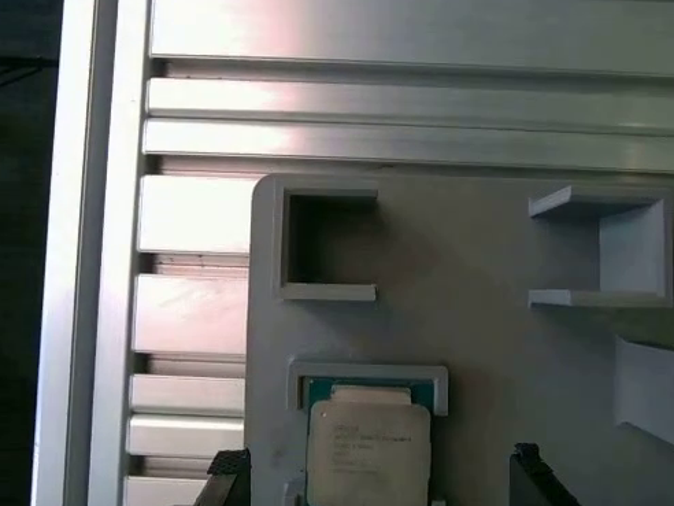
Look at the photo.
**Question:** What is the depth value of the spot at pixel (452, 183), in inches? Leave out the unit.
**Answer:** 8.3

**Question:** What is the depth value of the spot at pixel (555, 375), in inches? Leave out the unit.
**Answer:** 8.1

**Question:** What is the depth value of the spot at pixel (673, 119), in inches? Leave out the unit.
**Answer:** 8.5

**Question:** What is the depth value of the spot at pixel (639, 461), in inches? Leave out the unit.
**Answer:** 8.0

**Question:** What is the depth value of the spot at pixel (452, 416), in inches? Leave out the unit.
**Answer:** 8.1

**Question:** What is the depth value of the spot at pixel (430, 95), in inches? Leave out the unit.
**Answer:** 8.7

